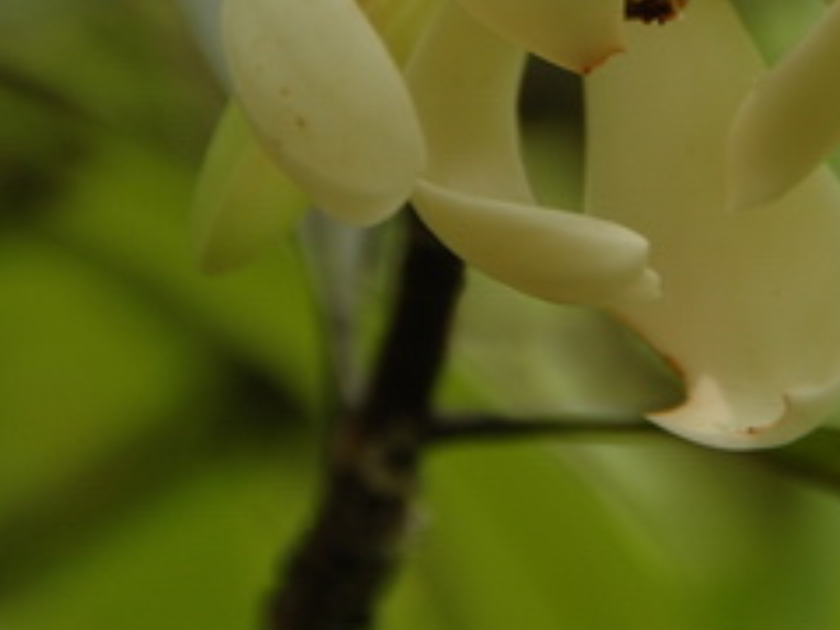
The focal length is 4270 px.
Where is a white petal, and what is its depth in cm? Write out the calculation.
Location: (722, 260)
Endpoints: (645, 33), (810, 428)
Apparent span = √((810 − 645)² + (428 − 33)²) = 428 px
True span ≈ 3.3 cm
Distance = focal length × true span / apparent span = 4270 × 3.3 / 428 = 32.9 cm
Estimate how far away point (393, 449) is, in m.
0.35
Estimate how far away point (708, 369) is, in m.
0.32
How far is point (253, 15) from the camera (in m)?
0.30
